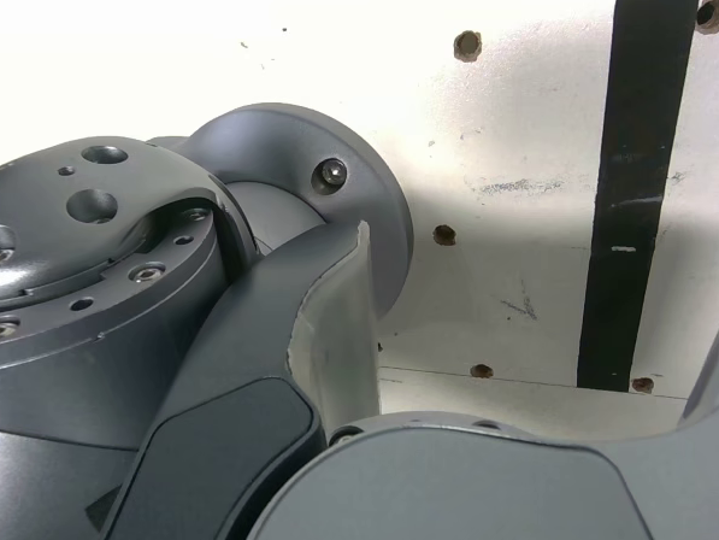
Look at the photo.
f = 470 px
[request] When you look at this photo, can you tell me which of the two, the spot at (576, 7) or the black strip at (632, 185), is positioned farther away from the camera that took it?
[reply] the black strip at (632, 185)
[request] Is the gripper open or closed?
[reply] Can't tell from this view
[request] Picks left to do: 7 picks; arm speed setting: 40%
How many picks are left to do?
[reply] There are 7 picks left to do.
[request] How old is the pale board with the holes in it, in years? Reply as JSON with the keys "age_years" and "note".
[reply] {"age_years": null, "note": "The board's age can't be told from the photo."}
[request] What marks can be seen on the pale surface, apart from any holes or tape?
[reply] The pale surface has some dark scuffs and scratches on it.
